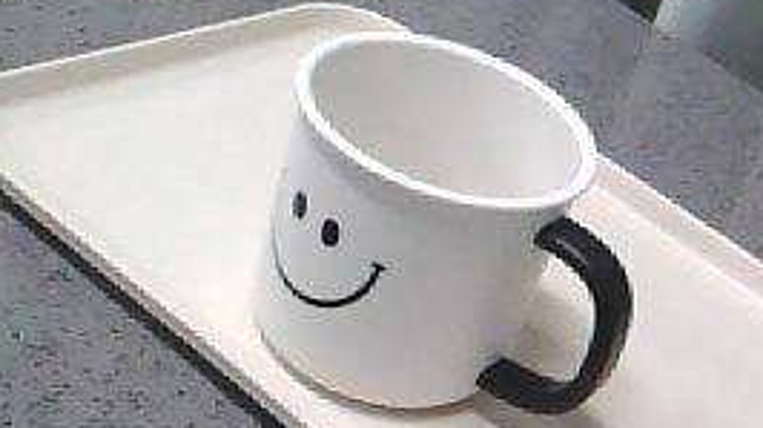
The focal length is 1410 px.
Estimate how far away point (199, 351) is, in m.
0.42
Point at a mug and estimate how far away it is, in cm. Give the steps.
Pixel: (423, 326)
Edge pixels: (422, 407), (490, 55)
Span in pixels = sqrt((490 - 422)^2 + (407 - 55)^2) = 359 px
Actual span ≈ 11.5 cm
Distance from the camera = focal length * actual span / span in pixels = 1410 * 11.5 / 359 = 45.2 cm
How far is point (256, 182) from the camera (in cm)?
51.7
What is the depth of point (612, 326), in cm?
41.0
